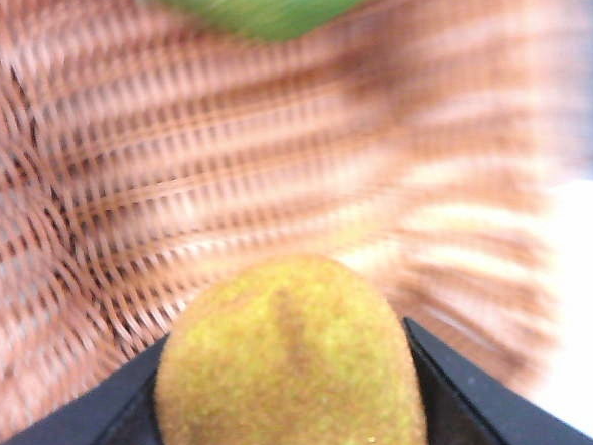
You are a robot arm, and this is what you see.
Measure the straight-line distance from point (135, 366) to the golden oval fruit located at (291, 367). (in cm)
3.8 centimetres
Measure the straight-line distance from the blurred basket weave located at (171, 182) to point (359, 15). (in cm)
9.2 centimetres
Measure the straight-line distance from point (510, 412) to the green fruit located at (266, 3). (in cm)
11.1 centimetres
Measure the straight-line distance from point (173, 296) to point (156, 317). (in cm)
1.1 centimetres
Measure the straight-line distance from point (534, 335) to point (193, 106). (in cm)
14.6 centimetres
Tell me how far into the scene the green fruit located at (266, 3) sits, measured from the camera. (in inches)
4.9 inches
